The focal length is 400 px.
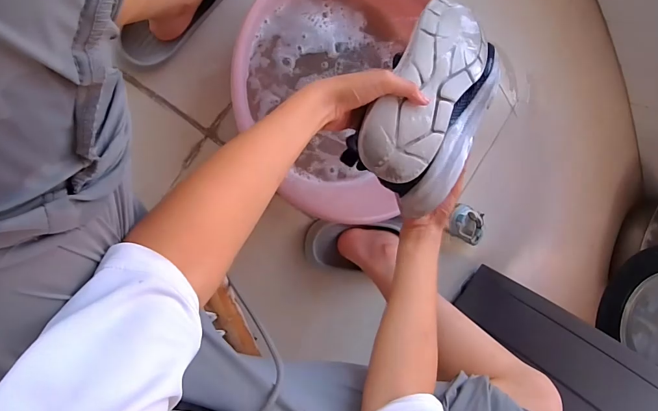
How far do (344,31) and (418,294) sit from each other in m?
0.40

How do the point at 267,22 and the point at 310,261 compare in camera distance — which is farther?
the point at 310,261

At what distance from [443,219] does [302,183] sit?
226 mm

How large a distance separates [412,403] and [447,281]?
2.069 ft

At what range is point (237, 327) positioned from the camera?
1.374ft

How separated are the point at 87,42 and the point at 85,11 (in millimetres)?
11

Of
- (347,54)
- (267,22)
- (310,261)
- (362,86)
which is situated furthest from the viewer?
(310,261)

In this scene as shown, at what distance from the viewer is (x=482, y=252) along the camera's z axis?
0.94m

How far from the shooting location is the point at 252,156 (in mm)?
283

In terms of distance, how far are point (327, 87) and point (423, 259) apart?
22.4cm

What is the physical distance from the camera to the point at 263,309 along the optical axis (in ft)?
2.20

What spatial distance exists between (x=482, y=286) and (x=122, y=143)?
0.90 meters

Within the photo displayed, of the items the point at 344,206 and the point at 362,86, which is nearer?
the point at 362,86

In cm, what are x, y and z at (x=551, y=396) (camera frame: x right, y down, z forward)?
(27.4, 21.5, 38.4)

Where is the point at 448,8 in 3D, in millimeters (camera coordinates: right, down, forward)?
(142, -231, 411)

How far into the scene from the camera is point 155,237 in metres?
0.21

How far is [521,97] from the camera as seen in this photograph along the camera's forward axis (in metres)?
0.90

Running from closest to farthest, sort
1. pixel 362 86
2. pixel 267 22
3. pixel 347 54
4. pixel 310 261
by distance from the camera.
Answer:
pixel 362 86
pixel 267 22
pixel 347 54
pixel 310 261

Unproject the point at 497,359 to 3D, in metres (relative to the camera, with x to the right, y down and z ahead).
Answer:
(0.217, 0.185, 0.443)

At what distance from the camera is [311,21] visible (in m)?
0.54

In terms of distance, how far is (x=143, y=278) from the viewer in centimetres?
18.1

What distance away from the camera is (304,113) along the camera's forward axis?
1.105 ft

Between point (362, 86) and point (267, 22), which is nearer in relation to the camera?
point (362, 86)
